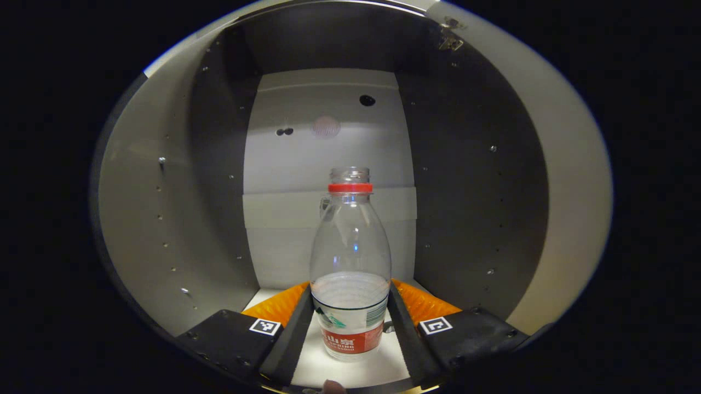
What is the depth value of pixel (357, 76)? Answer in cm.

33.1 cm

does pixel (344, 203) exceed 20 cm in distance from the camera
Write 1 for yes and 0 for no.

0

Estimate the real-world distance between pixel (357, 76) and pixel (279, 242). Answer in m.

0.463 m

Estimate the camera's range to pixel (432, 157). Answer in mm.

253 mm

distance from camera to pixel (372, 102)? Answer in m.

0.336 m

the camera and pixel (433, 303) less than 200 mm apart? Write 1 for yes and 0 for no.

1

